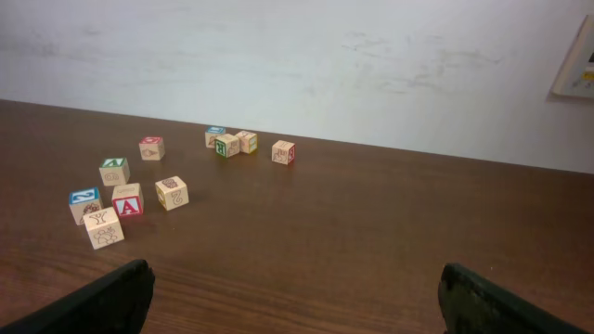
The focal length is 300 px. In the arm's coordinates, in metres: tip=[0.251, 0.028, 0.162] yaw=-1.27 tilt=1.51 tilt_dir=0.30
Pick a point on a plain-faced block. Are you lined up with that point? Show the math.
Plain-faced block: pixel (172, 191)
Spot straight below the gripper: below the image
Error right in the image ~ -0.152 m
Error up in the image ~ 0.256 m
Image right, in the arm's axes = (cos(yaw), sin(yaw)) = (cos(-1.27), sin(-1.27)) = (0.296, -0.955)
Image up, in the arm's axes = (-sin(yaw), cos(yaw)) = (0.955, 0.296)
Move = error right * image right + error up * image up = -0.152 * (0.296, -0.955) + 0.256 * (0.955, 0.296) = (0.199, 0.221) m
Target = tip + move = (0.251, 0.028) + (0.199, 0.221) = (0.450, 0.249) m
Length of the move = sqrt(0.199**2 + 0.221**2) = 0.297 m
Lined up (within 0.02 m)? 0.297 >= 0.02, so no
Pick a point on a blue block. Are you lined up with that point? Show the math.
Blue block: pixel (84, 203)
Spot straight below the gripper: below the image
Error right in the image ~ -0.240 m
Error up in the image ~ 0.218 m
Image right, in the arm's axes = (cos(yaw), sin(yaw)) = (cos(-1.27), sin(-1.27)) = (0.296, -0.955)
Image up, in the arm's axes = (-sin(yaw), cos(yaw)) = (0.955, 0.296)
Move = error right * image right + error up * image up = -0.240 * (0.296, -0.955) + 0.218 * (0.955, 0.296) = (0.137, 0.294) m
Target = tip + move = (0.251, 0.028) + (0.137, 0.294) = (0.388, 0.322) m
Length of the move = sqrt(0.137**2 + 0.294**2) = 0.324 m
Lined up (within 0.02 m)? 0.324 >= 0.02, so no
